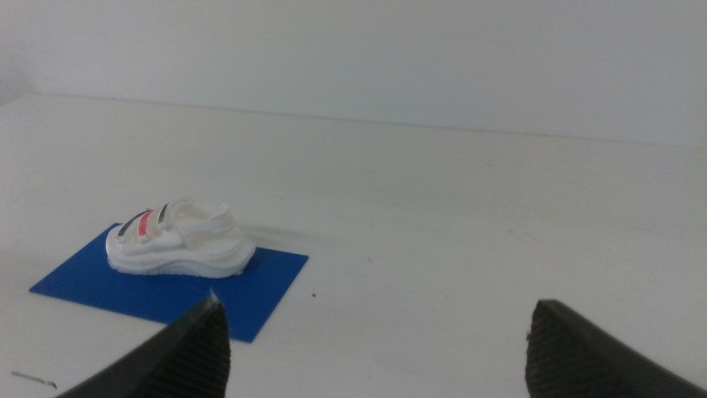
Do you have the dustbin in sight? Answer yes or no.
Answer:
No.
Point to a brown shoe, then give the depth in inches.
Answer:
Not in the image.
The shoe at <177, 239>, left of the hand or right of it?
Answer:
Left.
